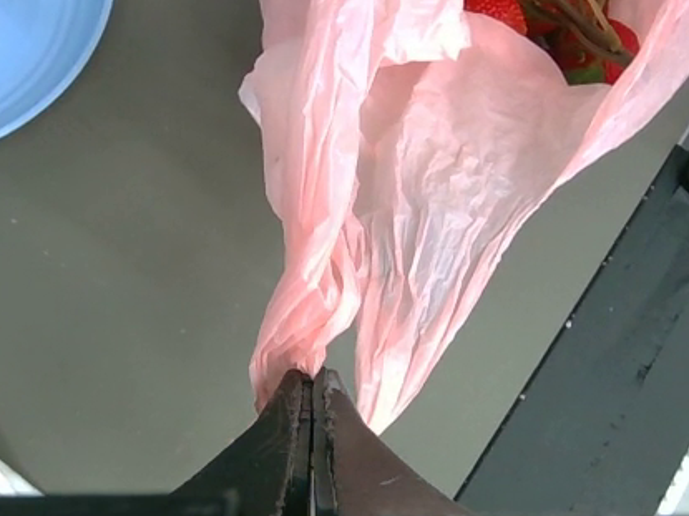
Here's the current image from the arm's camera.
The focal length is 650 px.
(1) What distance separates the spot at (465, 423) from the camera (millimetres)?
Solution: 349
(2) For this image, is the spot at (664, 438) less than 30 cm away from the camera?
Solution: nope
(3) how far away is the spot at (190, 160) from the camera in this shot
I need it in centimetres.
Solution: 31.0
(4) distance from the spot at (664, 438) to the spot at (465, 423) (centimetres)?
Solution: 13.9
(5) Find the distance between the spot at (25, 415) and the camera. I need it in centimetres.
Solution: 26.5
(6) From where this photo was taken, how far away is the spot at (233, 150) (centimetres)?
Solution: 32.0
